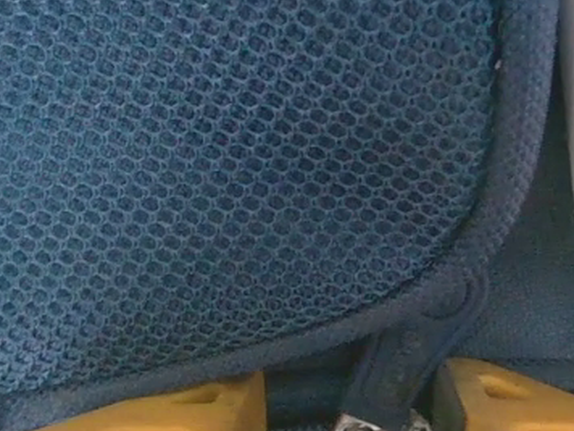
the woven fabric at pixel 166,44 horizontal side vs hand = left
